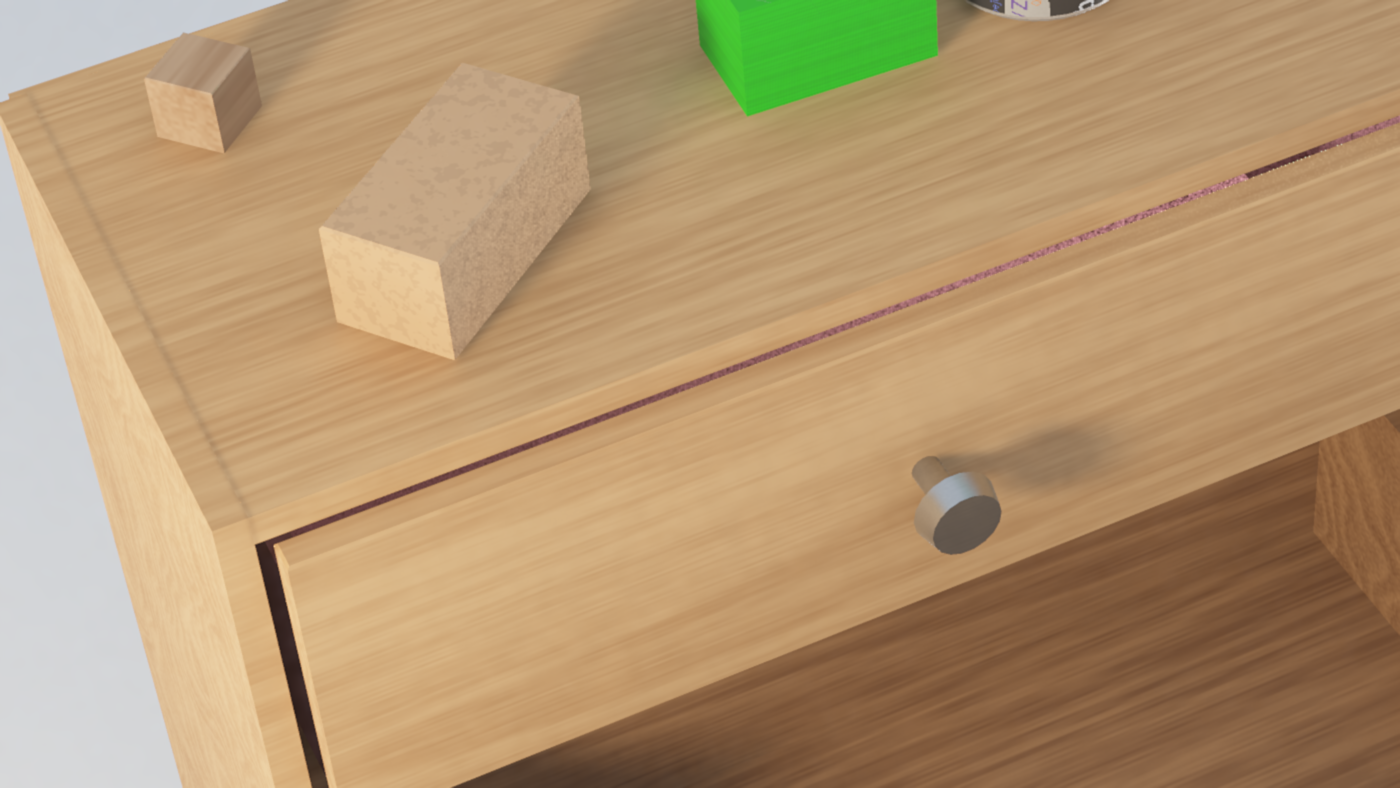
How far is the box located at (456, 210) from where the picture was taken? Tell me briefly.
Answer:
Roughly 104.8 cm.
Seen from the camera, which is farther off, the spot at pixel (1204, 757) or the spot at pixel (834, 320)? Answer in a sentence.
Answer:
The spot at pixel (1204, 757) sits farther back.
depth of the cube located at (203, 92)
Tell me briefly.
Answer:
Depth: 111.9 cm.
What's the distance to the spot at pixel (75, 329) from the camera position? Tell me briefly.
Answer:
Somewhere near 117.2 cm.
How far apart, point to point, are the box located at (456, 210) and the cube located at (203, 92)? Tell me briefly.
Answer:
About 11.8 cm apart.
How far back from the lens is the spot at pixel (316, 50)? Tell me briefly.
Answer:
About 117.0 cm.
